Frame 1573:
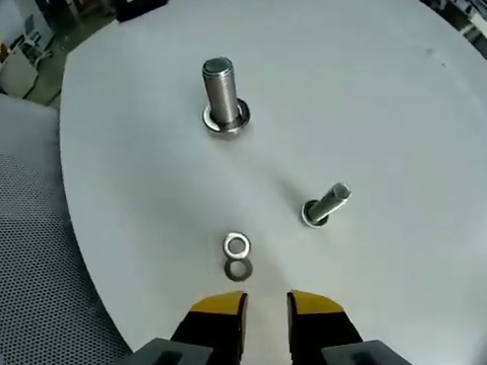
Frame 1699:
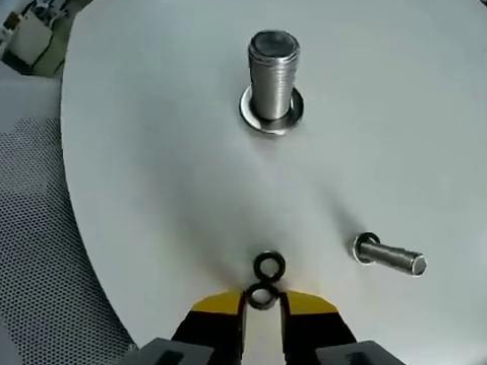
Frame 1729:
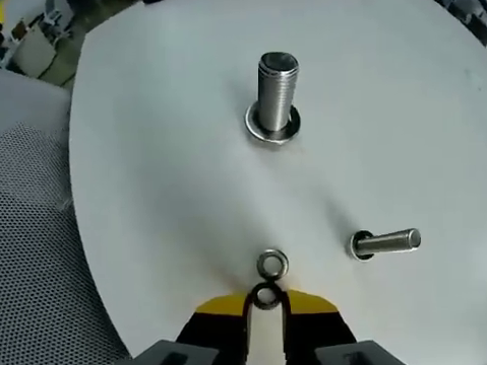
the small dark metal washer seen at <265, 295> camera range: 11.6 centimeters
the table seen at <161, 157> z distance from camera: 15.2 centimeters
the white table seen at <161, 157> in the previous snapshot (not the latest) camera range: 13.7 centimeters
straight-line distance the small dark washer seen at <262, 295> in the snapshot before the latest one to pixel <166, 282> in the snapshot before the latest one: 6.4 centimeters
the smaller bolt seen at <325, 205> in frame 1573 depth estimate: 10.7 centimeters
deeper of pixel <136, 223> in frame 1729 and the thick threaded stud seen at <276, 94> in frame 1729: pixel <136, 223> in frame 1729
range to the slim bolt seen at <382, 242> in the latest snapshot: 8.5 centimeters
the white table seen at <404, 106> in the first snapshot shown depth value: 18.3 centimeters
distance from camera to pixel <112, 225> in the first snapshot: 15.4 centimeters
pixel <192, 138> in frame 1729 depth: 15.5 centimeters
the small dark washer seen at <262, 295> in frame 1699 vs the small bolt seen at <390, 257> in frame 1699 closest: the small bolt
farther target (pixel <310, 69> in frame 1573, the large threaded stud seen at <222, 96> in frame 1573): pixel <310, 69> in frame 1573
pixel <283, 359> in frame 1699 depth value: 10.7 centimeters
